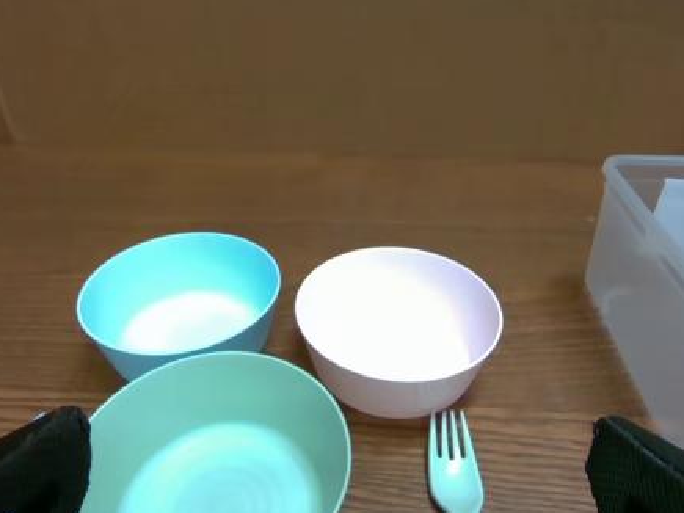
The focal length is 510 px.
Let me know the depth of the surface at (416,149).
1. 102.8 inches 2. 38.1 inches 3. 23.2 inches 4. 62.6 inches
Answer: 3. 23.2 inches
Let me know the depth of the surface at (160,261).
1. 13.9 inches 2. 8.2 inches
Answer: 1. 13.9 inches
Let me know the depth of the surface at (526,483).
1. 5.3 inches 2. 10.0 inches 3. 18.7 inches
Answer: 2. 10.0 inches
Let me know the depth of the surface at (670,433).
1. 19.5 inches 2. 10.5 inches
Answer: 2. 10.5 inches
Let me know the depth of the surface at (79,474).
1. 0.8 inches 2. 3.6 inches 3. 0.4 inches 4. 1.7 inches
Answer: 2. 3.6 inches
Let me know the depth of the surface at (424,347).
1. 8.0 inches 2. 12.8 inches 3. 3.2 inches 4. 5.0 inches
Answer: 2. 12.8 inches
